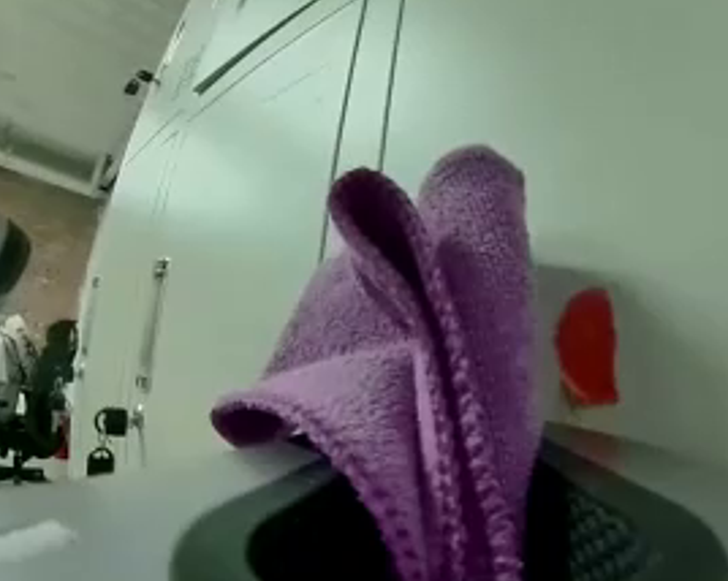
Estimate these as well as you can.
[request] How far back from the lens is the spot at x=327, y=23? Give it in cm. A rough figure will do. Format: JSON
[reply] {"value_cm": 24}
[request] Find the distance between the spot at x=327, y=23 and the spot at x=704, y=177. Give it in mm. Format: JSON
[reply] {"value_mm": 246}
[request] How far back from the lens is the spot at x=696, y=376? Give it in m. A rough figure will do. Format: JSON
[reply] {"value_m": 0.08}
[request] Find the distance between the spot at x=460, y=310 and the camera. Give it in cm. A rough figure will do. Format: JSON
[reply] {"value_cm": 8}
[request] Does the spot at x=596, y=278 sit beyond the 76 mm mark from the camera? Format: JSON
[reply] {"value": true}
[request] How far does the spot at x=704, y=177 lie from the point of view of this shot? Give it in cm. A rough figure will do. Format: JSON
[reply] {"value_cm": 8}
